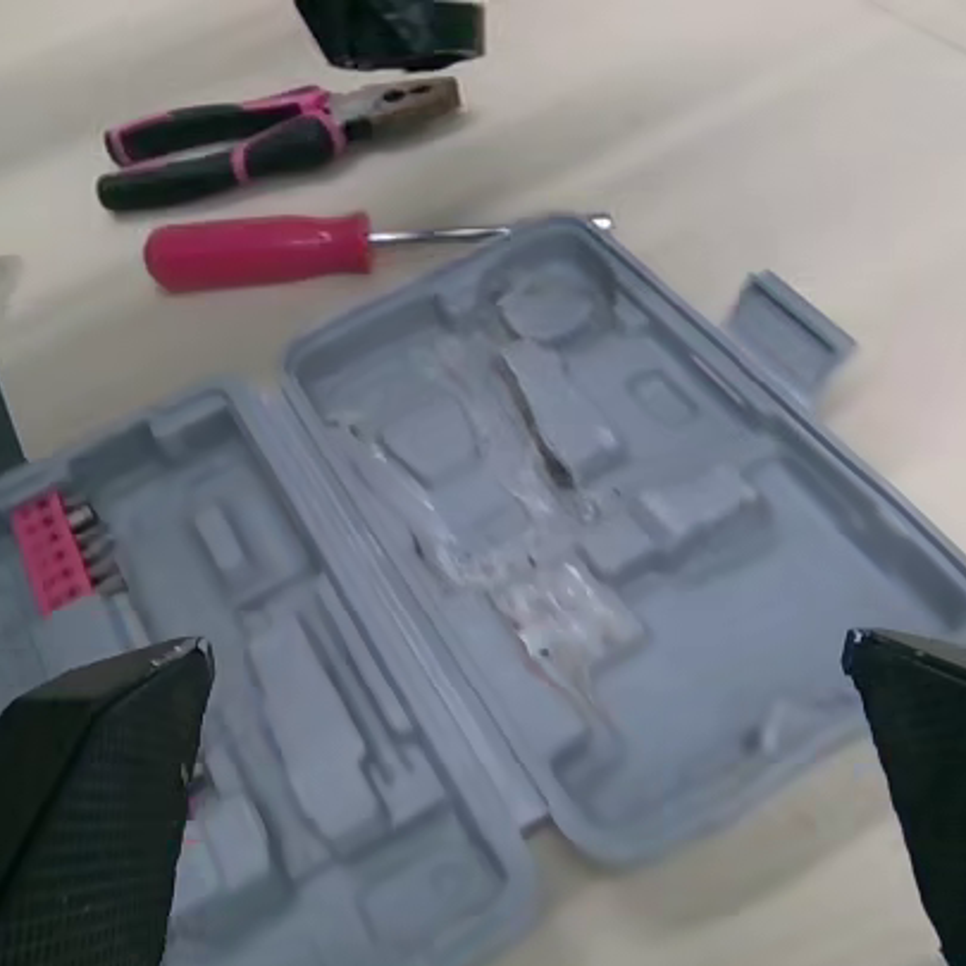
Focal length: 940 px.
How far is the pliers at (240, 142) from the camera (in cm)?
41.2
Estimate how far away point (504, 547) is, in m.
0.268
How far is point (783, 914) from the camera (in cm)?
20.9
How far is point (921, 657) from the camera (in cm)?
8.8
